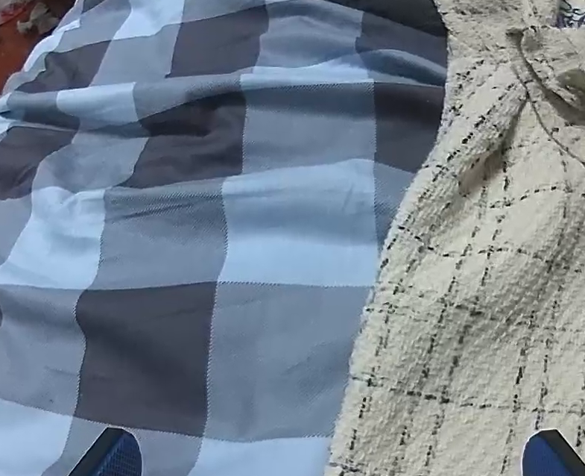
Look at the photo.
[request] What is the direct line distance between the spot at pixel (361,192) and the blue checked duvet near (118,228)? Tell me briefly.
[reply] roughly 126 millimeters
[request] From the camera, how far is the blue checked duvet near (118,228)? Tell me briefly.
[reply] The blue checked duvet near (118,228) sits about 232 millimeters away.
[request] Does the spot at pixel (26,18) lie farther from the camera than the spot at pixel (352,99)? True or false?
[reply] true
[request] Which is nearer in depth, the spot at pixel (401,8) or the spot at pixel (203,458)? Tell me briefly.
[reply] That would be the spot at pixel (203,458).
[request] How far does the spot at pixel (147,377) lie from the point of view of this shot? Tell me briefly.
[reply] Approximately 194 millimeters.
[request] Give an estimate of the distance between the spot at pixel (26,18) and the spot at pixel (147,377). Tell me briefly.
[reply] That's roughly 1884 millimeters.
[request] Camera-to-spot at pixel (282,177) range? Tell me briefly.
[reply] The spot at pixel (282,177) sits about 224 millimeters away.
